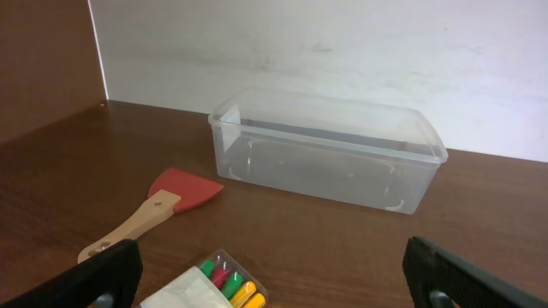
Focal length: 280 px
(1) Along the approach direction, how far is the wooden handle past the fingertips (meters)?
Solution: Roughly 0.204 metres ahead of the tips.
(2) depth of the scraper
(Unit: meters)
Solution: Around 0.380 metres.
(3) Gripper needs to go left or right to reach the scraper?
Solution: Left for the scraper.
(4) left or right of the gripper, the container located at <354, 152>?
Solution: Right, as far as I can tell.
(5) The wooden handle, relative to the gripper: left side or right side?
Solution: Looks like left.
(6) Would the container located at <354, 152> remain out ahead of the end effector after it moves 0.6 metres forward?
Solution: No.
